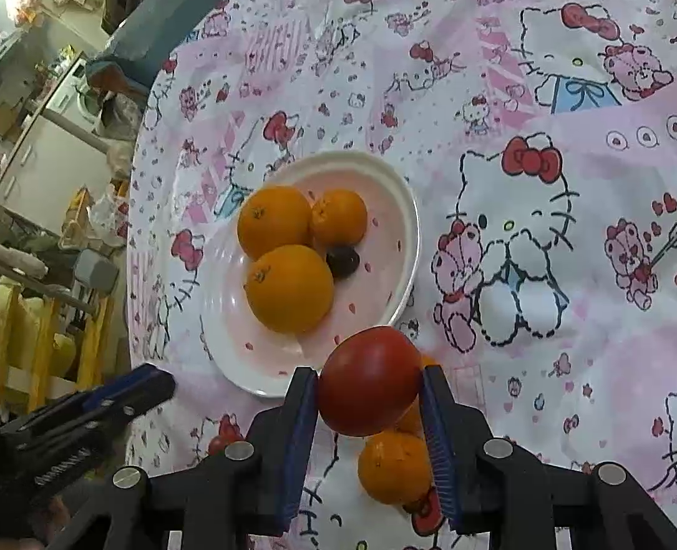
**Could you tell me how far apart point (292, 58) and point (415, 141) really are?**
268 mm.

**I'm wondering how far point (168, 361) is from point (535, 260).**
308 mm.

**Can you tell if point (287, 176) is closer to the camera than point (145, 490)? True or false?**
False.

**ok so point (477, 422) and point (415, 141), which one is further away from the camera in this shot**
Point (415, 141).

